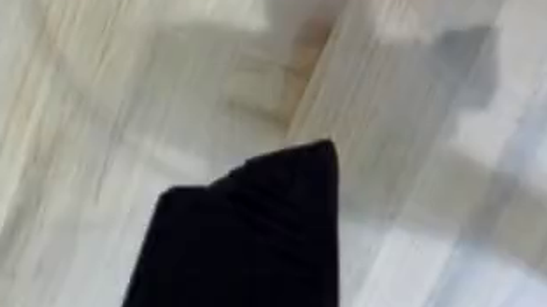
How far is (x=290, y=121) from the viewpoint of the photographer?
403 millimetres

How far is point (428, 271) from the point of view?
1.429ft

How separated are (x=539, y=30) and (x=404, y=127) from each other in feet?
0.347

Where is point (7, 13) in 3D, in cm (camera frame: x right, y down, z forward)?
(-15.3, -8.2, 38.2)

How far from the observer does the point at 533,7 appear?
385 millimetres

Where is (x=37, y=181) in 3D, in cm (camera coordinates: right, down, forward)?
(-14.4, 1.7, 41.1)

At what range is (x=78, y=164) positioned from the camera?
408 millimetres

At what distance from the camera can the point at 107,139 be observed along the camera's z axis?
1.326 ft

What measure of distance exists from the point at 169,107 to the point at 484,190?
213mm

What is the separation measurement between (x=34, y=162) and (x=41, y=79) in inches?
2.04

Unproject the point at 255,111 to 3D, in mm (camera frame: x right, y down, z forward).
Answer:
(-11, -26, 401)

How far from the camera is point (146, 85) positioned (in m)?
0.395

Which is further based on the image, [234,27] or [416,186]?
[416,186]

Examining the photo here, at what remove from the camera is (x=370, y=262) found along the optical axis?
0.433 metres

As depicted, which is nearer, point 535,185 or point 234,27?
point 234,27

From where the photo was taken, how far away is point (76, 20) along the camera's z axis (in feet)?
1.257

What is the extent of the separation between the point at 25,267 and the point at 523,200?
0.328 meters

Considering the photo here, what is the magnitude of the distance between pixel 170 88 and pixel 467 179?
0.659ft

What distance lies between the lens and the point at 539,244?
43.2 centimetres

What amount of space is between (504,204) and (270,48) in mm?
189

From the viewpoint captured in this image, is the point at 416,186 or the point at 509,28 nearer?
the point at 509,28
